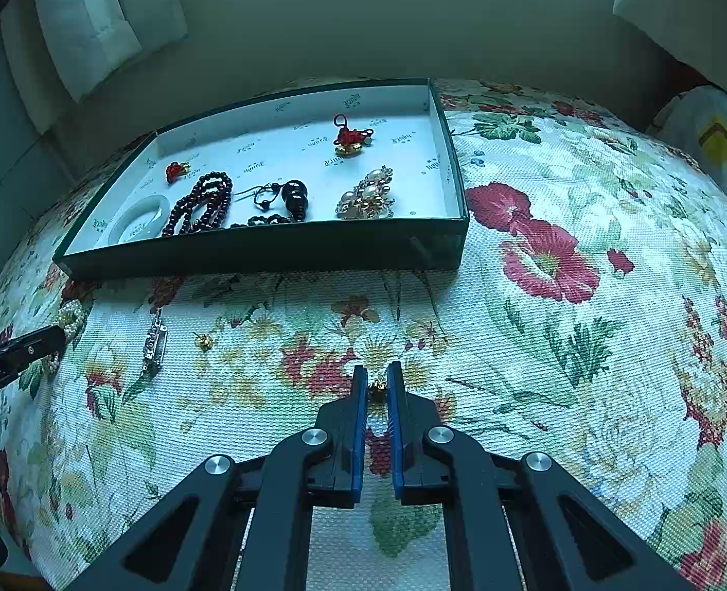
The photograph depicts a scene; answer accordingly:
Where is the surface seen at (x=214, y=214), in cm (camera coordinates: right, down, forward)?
(-10.8, -5.8, 20.5)

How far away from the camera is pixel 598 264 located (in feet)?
0.48

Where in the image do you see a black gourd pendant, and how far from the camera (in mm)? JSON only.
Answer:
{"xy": [295, 197], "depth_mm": 185}

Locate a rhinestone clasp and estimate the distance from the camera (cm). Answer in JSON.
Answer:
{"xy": [154, 343], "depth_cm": 14.4}

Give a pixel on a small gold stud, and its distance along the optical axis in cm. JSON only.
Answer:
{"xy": [203, 342], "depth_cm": 15.1}

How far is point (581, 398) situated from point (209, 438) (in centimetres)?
16.8

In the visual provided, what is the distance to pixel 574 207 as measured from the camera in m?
0.18

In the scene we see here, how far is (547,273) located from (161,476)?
224 millimetres

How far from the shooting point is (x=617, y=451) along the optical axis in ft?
0.30

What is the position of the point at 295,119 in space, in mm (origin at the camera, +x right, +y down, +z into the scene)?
(-72, -182, 286)

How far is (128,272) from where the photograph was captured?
0.18 meters

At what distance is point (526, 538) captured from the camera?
0.05m

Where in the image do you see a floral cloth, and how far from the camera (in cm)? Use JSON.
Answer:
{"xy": [606, 312], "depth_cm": 13.0}

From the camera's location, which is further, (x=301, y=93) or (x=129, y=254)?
(x=301, y=93)

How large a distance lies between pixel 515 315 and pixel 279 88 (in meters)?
0.46

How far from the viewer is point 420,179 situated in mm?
202

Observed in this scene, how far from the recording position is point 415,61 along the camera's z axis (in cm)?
41.2

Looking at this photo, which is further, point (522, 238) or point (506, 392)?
point (522, 238)

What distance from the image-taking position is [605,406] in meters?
0.10

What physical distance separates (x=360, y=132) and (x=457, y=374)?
201 millimetres

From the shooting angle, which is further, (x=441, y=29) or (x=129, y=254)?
(x=441, y=29)

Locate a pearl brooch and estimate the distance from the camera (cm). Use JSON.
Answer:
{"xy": [367, 195], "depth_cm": 16.8}
